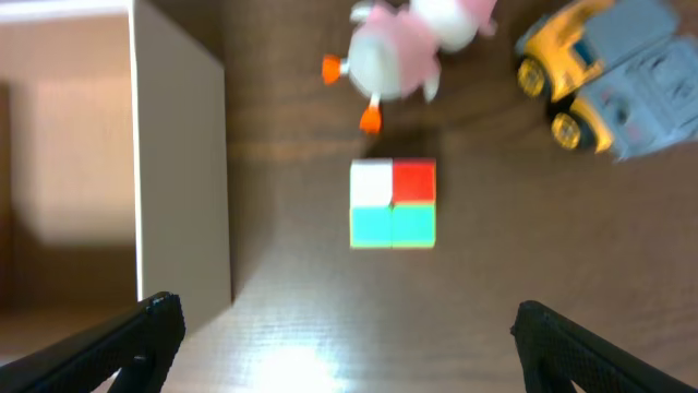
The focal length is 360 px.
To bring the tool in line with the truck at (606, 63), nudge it right.
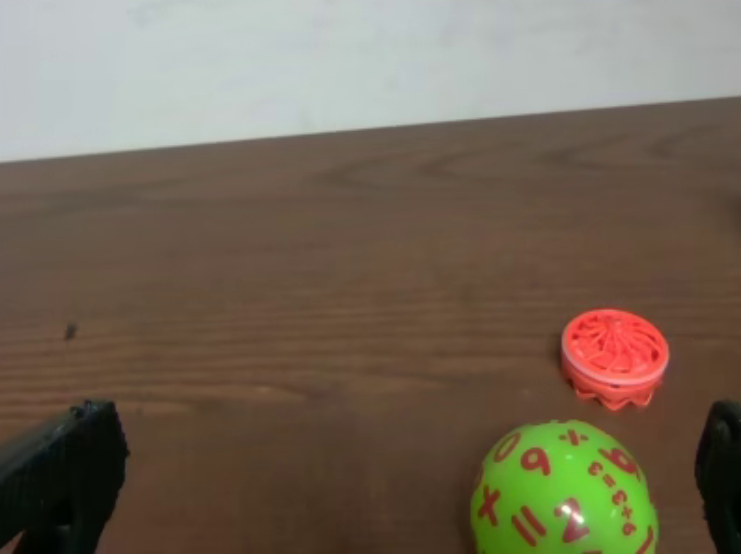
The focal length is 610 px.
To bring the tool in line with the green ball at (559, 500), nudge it right.
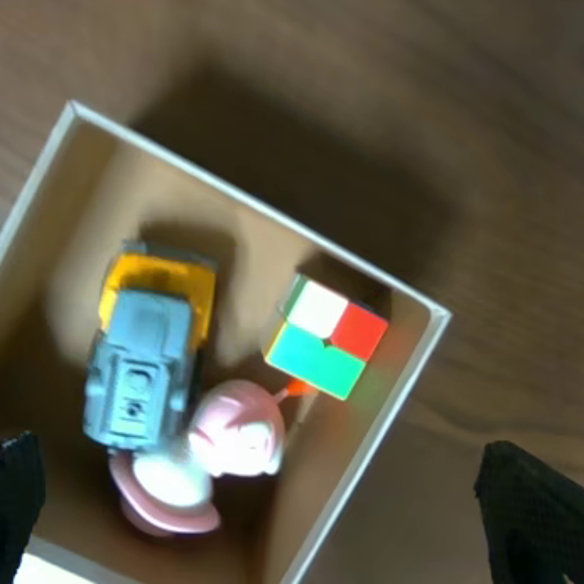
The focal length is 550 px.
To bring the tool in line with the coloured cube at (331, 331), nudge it right.
